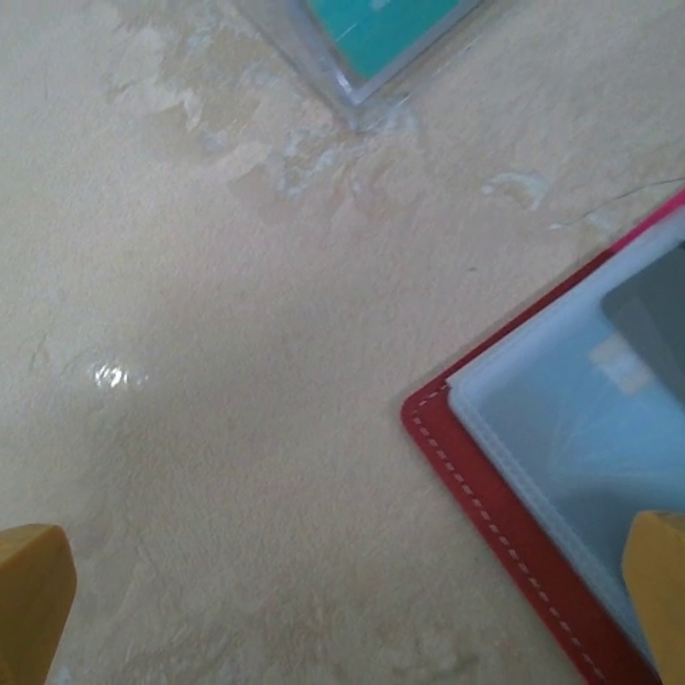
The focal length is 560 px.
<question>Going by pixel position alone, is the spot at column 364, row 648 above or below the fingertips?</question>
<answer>below</answer>
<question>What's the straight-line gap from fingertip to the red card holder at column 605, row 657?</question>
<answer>0.055 metres</answer>
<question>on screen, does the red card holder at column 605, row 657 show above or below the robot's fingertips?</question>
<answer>below</answer>
